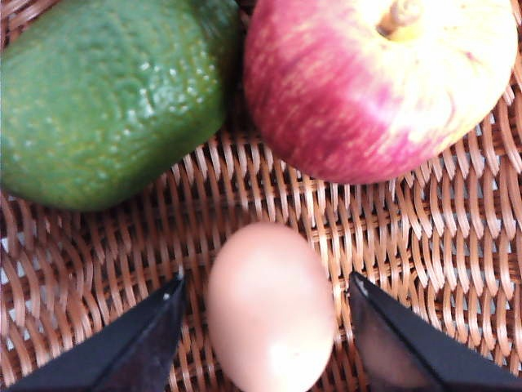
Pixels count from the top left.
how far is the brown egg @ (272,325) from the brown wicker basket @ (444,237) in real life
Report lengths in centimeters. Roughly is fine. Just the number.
8
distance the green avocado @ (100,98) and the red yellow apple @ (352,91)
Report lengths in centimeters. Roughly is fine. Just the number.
6
